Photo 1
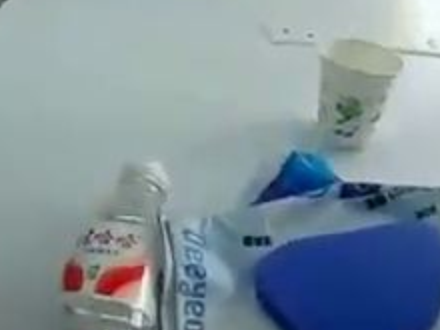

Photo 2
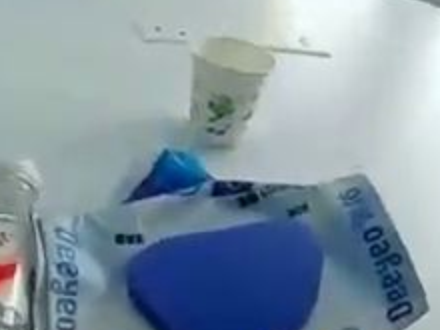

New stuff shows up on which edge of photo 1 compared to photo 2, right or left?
Left.
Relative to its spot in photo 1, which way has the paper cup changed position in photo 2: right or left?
Left.
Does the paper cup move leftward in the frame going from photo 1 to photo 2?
Yes.
